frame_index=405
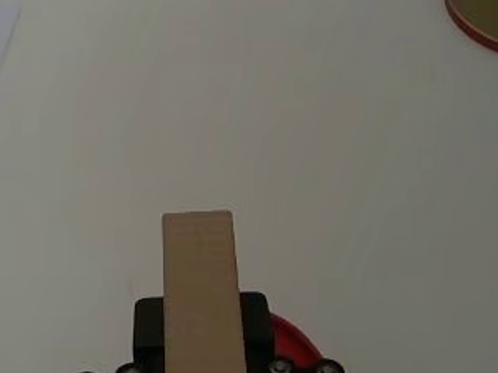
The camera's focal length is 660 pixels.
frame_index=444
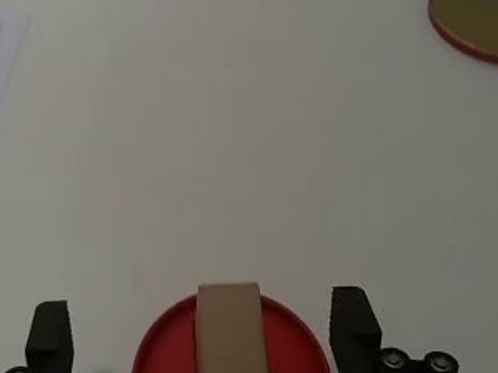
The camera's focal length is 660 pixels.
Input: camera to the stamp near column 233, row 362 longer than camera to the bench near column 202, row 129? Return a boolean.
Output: False
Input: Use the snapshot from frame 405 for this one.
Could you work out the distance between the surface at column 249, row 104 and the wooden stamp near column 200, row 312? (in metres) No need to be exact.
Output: About 0.12 m
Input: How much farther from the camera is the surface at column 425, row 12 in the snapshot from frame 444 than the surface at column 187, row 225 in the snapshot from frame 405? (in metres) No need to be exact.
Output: 0.15 m
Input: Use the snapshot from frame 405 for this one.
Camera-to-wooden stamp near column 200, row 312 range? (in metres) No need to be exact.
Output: About 0.15 m
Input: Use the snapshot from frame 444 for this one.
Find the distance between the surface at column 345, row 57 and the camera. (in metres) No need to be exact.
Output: About 0.29 m
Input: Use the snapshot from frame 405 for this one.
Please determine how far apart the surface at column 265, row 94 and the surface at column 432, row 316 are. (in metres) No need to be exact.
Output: About 0.10 m
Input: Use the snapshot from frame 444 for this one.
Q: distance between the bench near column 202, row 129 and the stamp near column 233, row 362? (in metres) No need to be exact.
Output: About 0.11 m
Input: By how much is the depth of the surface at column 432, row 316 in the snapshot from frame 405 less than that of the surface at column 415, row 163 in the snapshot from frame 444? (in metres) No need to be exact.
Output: 0.04 m
